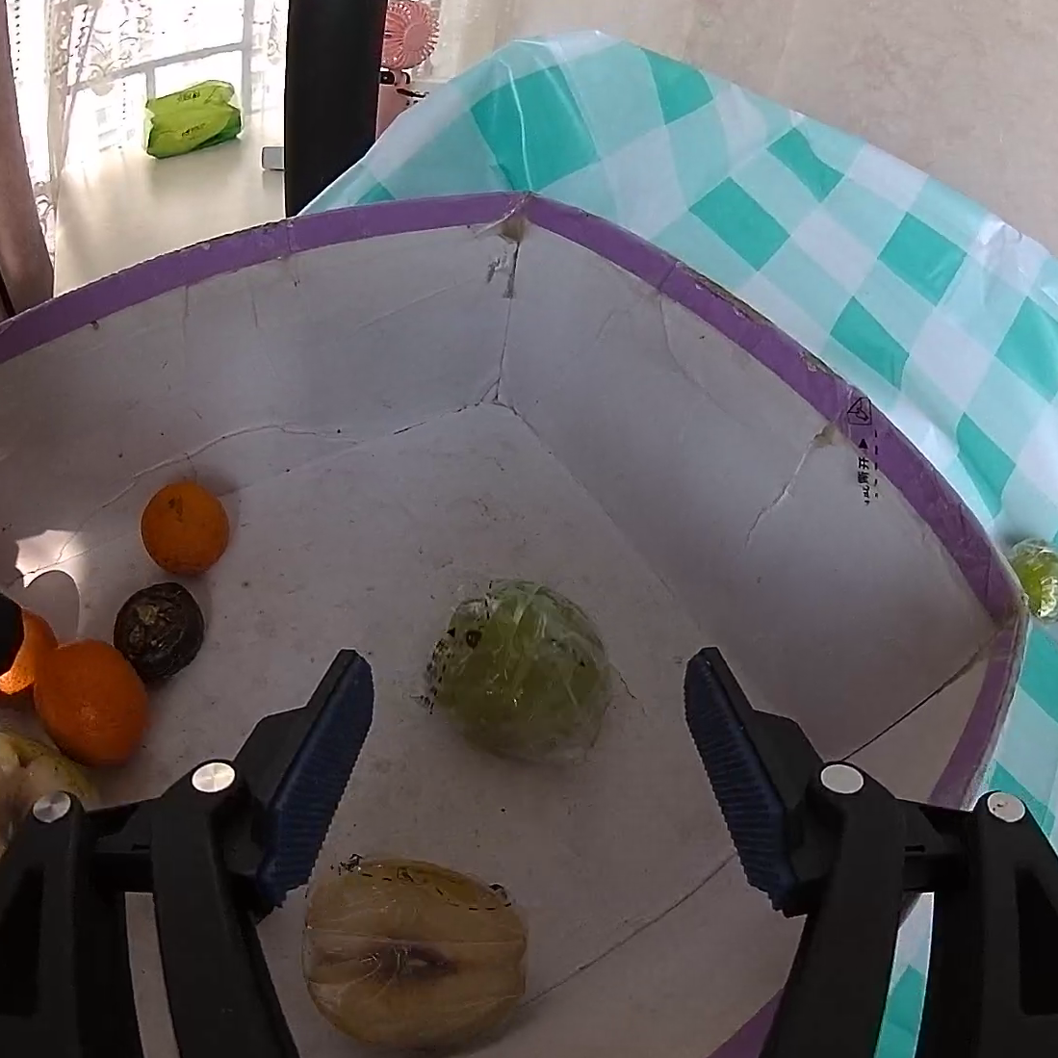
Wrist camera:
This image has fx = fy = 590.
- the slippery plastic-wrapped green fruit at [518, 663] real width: 6.0 centimetres
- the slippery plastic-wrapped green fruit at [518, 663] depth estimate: 18.0 centimetres
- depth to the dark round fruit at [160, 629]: 18.2 centimetres
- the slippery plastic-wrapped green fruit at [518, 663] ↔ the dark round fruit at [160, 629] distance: 13.0 centimetres
